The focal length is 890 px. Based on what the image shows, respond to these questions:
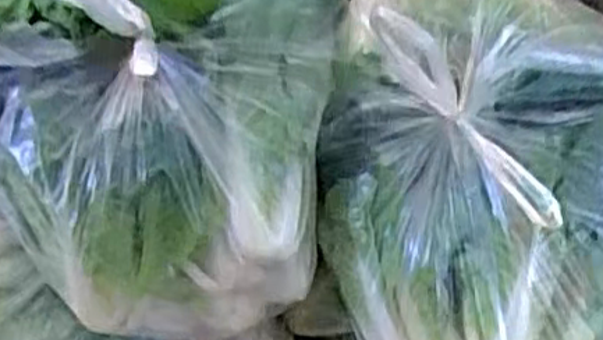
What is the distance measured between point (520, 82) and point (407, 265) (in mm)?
169

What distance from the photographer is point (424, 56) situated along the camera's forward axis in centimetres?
69.2

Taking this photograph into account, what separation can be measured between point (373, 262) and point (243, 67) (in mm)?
184

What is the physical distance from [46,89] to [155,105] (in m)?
0.08

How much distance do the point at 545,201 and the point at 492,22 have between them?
0.20m

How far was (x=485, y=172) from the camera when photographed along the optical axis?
669 mm

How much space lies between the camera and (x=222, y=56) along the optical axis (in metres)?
0.69

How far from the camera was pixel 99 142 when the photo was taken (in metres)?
0.68

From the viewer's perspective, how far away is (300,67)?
69.9cm

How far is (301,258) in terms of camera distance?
72.0 cm

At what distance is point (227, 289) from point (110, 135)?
0.501ft

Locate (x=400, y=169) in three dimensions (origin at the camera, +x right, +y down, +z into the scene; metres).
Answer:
(0.079, -0.001, 0.708)

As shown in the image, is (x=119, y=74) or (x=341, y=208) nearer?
(x=119, y=74)

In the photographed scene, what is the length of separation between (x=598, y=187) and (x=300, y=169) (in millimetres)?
231

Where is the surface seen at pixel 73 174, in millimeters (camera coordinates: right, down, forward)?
(-170, 4, 687)

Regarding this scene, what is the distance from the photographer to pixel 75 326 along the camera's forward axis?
2.594ft

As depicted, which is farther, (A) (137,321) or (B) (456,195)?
(A) (137,321)

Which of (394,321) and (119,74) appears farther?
(394,321)

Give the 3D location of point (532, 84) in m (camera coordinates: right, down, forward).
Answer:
(0.174, -0.065, 0.659)

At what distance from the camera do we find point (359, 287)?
0.72m

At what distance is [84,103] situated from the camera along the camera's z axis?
0.68 meters
